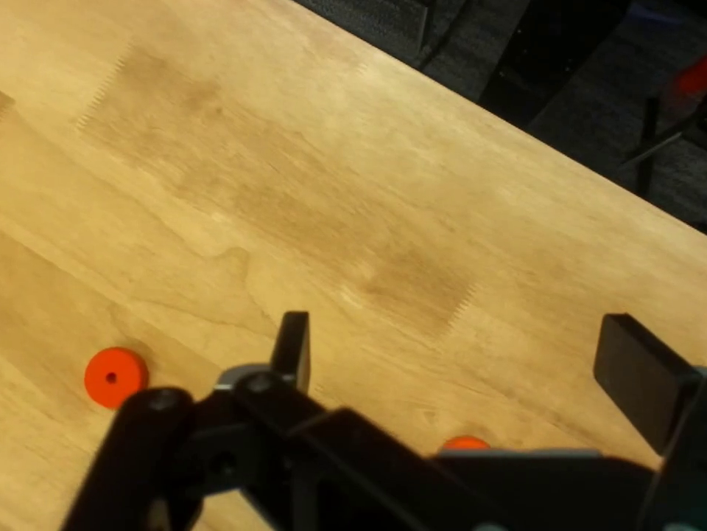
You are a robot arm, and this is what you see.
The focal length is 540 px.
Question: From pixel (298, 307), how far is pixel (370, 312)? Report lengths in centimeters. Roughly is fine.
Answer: 4 centimetres

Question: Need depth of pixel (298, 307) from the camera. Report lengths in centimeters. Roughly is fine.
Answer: 34 centimetres

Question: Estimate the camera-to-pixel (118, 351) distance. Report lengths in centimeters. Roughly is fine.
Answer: 33 centimetres

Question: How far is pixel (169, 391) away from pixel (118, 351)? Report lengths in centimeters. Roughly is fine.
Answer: 25 centimetres

